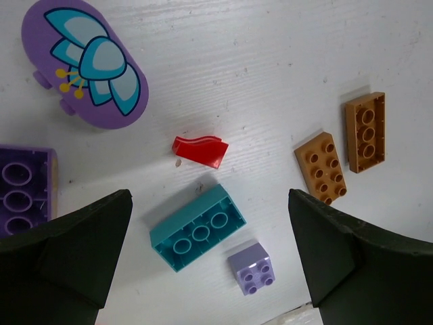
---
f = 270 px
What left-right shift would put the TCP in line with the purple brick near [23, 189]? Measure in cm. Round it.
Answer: left: 10
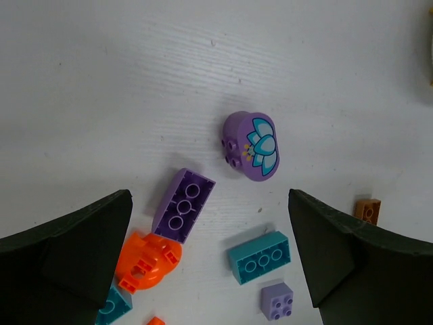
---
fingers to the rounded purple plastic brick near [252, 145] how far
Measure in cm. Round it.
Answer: 10
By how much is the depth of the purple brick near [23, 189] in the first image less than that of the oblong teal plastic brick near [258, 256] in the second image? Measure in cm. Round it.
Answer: 13
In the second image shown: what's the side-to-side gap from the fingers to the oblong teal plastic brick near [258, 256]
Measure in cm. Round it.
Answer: right: 5
